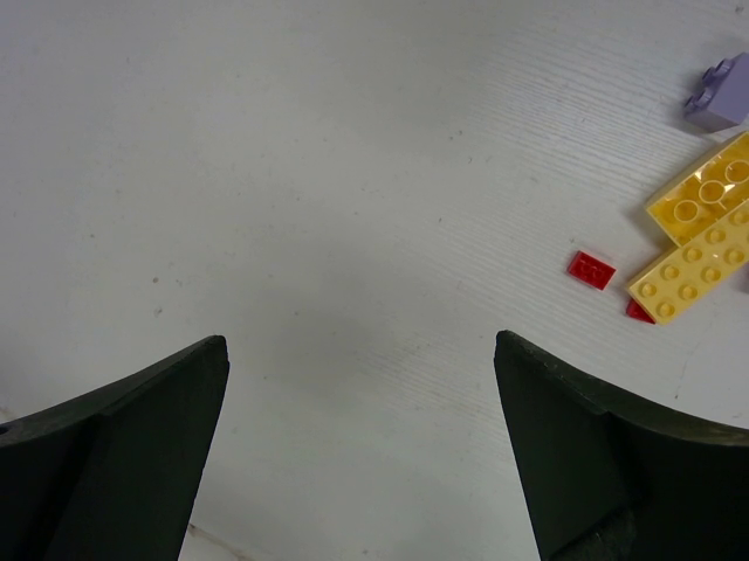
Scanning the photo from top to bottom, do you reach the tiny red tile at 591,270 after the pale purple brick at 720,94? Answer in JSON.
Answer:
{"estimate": "yes"}
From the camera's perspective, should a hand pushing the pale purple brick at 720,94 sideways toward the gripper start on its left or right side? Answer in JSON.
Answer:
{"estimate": "right"}
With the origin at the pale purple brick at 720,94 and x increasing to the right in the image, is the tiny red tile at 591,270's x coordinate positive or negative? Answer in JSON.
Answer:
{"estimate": "negative"}
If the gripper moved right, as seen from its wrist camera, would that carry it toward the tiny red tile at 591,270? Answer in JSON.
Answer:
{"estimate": "yes"}
